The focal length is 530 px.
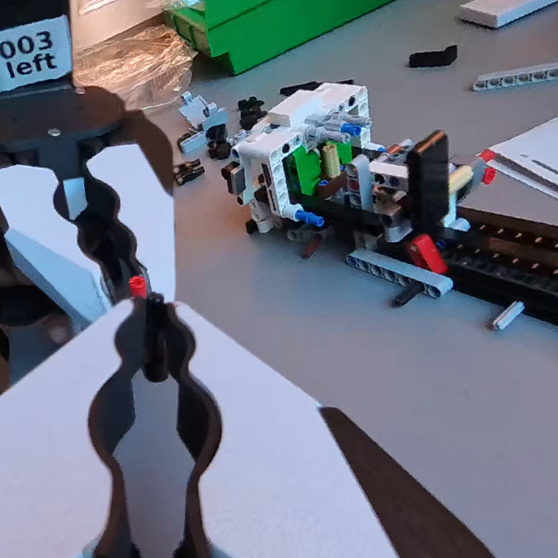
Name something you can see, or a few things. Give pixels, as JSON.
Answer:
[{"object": "short black peg", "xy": [154, 338]}]

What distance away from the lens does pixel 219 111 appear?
47.6 centimetres

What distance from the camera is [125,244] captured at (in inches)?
7.36

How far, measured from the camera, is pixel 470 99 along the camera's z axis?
1.357ft

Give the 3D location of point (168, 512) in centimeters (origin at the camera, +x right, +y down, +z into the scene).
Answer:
(-4.5, 9.6, 20.3)

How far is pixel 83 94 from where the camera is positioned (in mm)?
252

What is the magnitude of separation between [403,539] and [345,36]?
0.571 m

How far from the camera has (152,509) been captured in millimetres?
205

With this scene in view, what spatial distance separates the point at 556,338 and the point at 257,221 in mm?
171

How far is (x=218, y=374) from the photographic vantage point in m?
0.102

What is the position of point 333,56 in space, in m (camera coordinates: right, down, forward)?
(0.039, -0.197, 0.547)

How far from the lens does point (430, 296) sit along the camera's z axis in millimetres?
273

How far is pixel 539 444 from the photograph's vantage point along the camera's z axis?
20.4 cm
